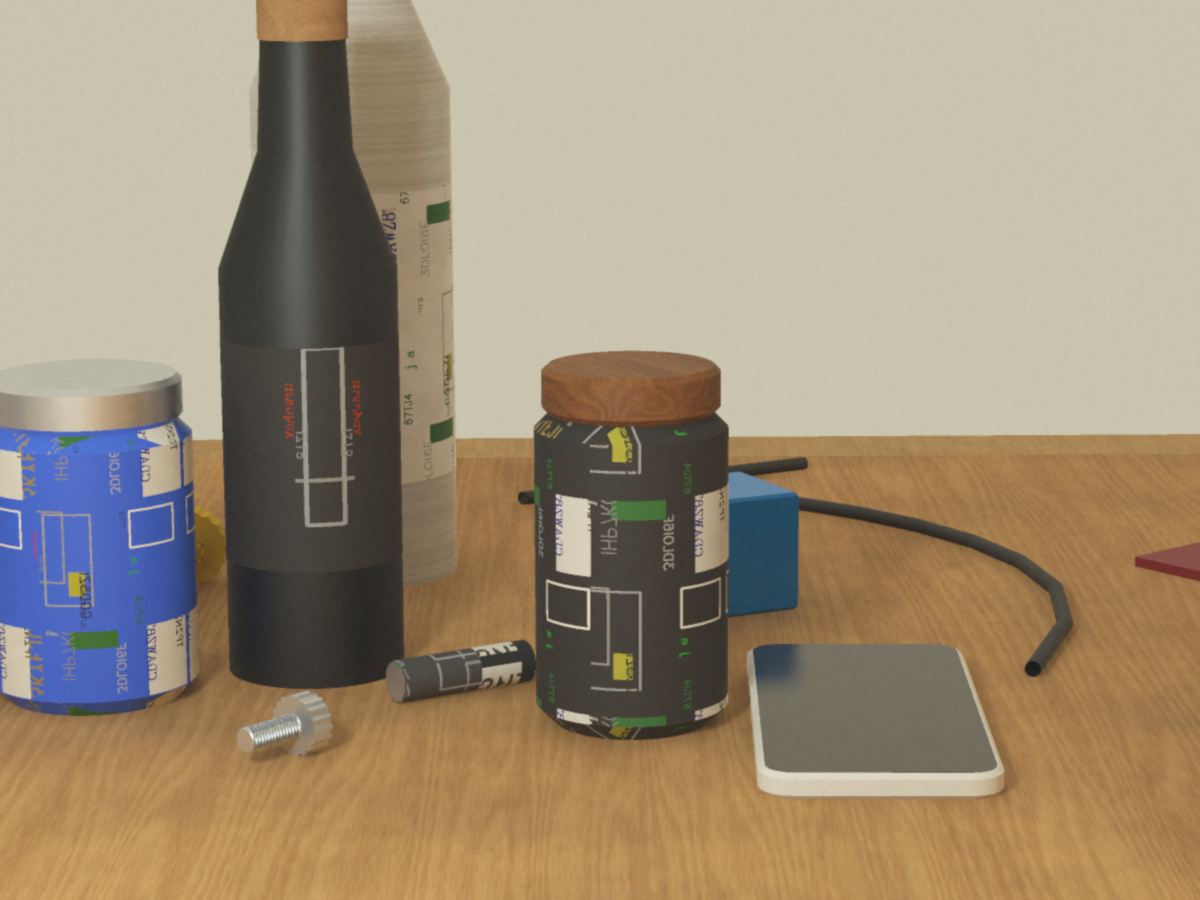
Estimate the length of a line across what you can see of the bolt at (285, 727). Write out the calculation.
Real size ≈ 3.0 cm
Endpoints: (237, 742), (329, 715)
Size in the image = √((329 - 237)² + (742 - 715)²) = 96 px
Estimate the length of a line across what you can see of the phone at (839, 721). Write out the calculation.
Real size ≈ 7.3 cm
Endpoints: (752, 721), (986, 721)
Size in the image = 986 - 752 = 234 px
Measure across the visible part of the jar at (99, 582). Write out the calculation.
Real size ≈ 11.8 cm
Endpoints: (99, 714), (100, 359)
Size in the image = √((100 - 99)² + (714 - 359)²) = 355 px
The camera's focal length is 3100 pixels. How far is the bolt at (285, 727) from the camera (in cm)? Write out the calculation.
Depth = focal length · real size / size in the image = 3100 · 3.0 / 96 = 96.9 cm
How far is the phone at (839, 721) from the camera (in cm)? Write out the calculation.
Depth = focal length · real size / size in the image = 3100 · 7.3 / 234 = 96.7 cm
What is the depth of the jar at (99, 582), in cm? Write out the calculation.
Depth = focal length · real size / size in the image = 3100 · 11.8 / 355 = 103.0 cm
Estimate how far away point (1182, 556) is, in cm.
120.2
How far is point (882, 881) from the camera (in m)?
0.843
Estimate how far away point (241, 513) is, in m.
1.034
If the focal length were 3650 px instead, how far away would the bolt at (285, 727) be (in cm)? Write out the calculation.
Depth = focal length · real size / size in the image = 3650 · 3.0 / 96 = 114.1 cm
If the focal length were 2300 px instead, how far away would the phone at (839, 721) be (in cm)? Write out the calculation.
Depth = focal length · real size / size in the image = 2300 · 7.3 / 234 = 71.8 cm
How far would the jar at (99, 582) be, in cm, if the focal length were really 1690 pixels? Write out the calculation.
Depth = focal length · real size / size in the image = 1690 · 11.8 / 355 = 56.2 cm
